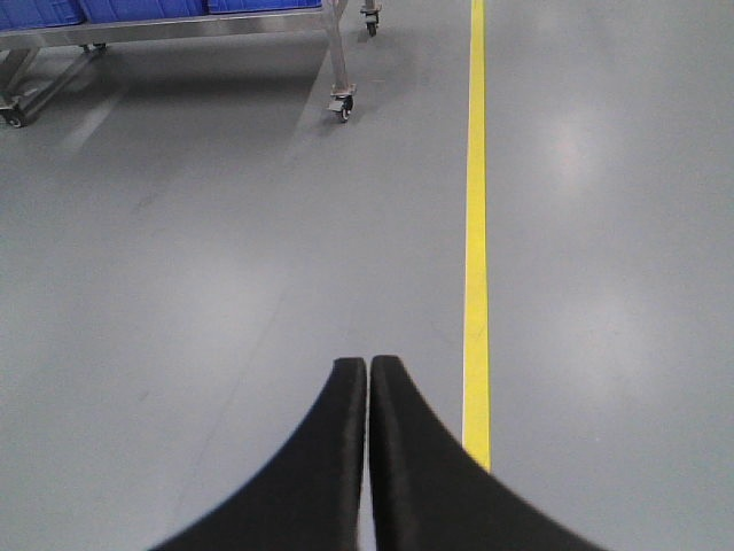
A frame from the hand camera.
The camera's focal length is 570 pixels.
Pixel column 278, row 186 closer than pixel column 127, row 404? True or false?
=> false
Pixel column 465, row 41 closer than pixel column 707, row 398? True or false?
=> false
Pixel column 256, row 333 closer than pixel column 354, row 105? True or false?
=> true
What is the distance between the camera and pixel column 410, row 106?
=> 2.11 metres
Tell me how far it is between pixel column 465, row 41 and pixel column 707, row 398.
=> 1.76 metres
